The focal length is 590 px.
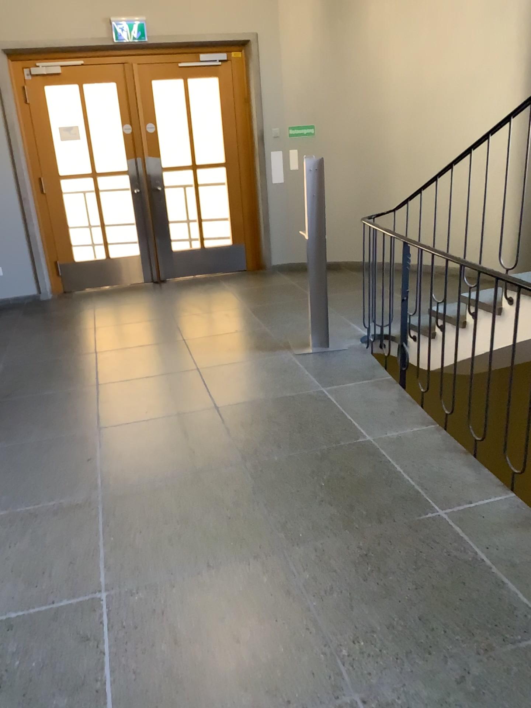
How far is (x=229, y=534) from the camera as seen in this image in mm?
2428

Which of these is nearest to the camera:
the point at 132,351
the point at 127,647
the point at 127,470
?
the point at 127,647

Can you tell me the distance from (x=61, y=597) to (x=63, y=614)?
9 cm

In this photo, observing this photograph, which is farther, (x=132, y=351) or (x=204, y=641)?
(x=132, y=351)

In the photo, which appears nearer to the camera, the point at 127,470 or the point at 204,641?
the point at 204,641

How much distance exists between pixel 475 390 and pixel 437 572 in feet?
3.26

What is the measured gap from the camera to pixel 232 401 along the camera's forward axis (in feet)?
11.9

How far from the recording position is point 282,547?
7.63ft

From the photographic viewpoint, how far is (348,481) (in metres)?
2.73

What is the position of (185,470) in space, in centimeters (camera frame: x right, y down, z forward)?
(-39, 61, 291)

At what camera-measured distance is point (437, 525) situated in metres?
2.39

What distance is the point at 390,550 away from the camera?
2.27 metres

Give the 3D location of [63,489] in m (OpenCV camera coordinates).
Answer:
(-0.95, 0.68, 2.80)

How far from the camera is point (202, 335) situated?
4832 millimetres

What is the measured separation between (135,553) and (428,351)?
1921 mm

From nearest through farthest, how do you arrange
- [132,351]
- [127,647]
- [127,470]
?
[127,647]
[127,470]
[132,351]

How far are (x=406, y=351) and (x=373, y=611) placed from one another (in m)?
1.86

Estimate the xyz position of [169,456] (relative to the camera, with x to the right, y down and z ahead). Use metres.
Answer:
(-0.49, 0.57, 3.05)

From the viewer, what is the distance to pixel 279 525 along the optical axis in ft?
8.07

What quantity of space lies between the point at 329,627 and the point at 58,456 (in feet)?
5.78

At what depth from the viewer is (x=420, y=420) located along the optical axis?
10.6 ft

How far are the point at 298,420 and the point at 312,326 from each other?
1.14 meters
